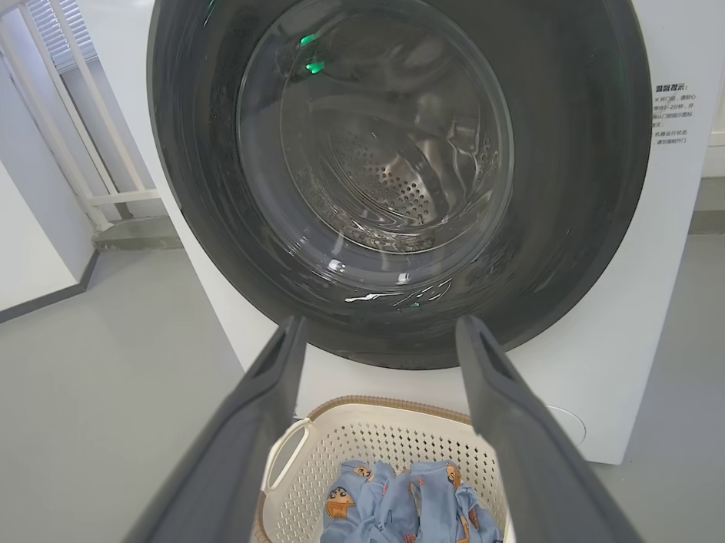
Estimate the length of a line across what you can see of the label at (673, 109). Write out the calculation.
True size ≈ 4.3 cm
Opposite edges: (672, 144), (675, 84)
Size in the image = √((675 − 672)² + (144 − 84)²) = 60 px
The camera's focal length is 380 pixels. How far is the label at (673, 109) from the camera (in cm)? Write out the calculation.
Distance = focal length × true size ÷ size in the image = 380 × 4.3 ÷ 60 = 27.2 cm
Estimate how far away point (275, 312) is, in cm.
45.7
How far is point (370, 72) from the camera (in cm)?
33.8
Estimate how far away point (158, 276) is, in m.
1.28
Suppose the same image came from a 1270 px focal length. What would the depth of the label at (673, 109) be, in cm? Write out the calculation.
Distance = focal length × true size ÷ size in the image = 1270 × 4.3 ÷ 60 = 91.0 cm
